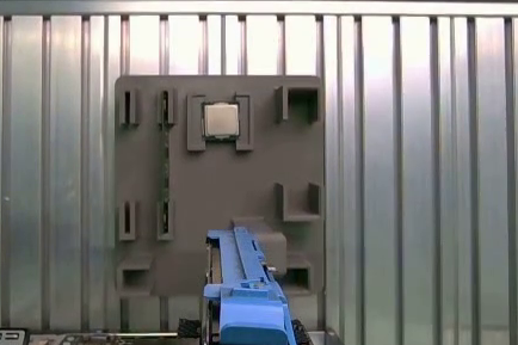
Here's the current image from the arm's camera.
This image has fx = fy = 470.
Side to side, the width of the small square chip @ 220,122 is about 0.032 meters.
Between the disk @ 247,318 and the fixture @ 217,183, the one that lies farther from the camera is the fixture.
